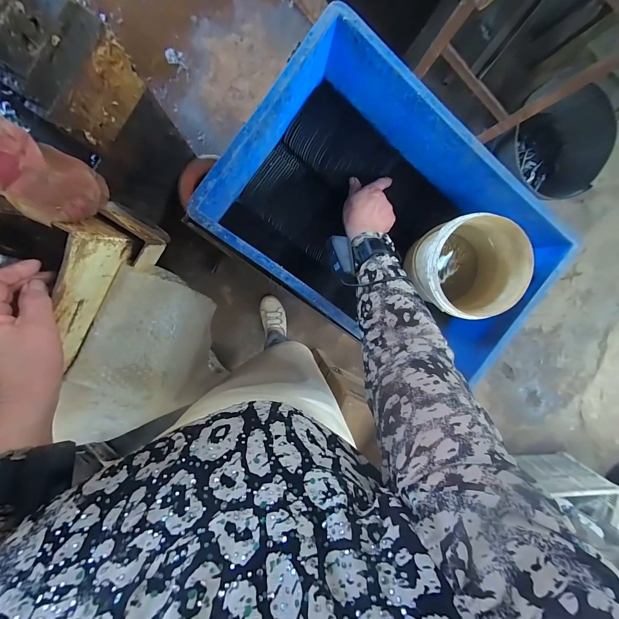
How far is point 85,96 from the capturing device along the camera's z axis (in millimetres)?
470

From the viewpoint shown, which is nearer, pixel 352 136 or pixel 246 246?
pixel 246 246

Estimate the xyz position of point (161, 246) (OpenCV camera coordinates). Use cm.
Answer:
(-24.4, -10.4, 48.7)

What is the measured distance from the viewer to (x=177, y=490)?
0.608 feet

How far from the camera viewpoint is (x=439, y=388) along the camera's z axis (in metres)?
0.233

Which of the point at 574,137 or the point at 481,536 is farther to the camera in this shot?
the point at 574,137

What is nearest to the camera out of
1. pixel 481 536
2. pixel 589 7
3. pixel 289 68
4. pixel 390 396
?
pixel 481 536

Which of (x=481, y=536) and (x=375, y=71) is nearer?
(x=481, y=536)

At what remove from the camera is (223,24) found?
1.042m

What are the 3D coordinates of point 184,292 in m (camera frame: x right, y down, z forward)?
(-0.218, -0.030, 0.513)

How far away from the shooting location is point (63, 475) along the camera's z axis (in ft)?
0.843

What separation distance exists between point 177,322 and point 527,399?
1.781 metres

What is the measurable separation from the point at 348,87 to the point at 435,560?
0.606m

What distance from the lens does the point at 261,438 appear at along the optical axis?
8.27 inches

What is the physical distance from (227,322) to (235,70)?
3.039 feet

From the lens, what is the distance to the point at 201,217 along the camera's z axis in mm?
397

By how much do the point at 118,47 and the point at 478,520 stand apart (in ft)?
2.395

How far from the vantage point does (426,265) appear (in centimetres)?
46.3

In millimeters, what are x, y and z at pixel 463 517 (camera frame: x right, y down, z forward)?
(76, 102, 145)

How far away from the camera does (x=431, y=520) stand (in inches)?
6.04

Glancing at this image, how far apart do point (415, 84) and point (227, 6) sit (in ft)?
3.487

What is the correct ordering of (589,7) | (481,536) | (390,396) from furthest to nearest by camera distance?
(589,7), (390,396), (481,536)

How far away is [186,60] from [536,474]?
2.348 m
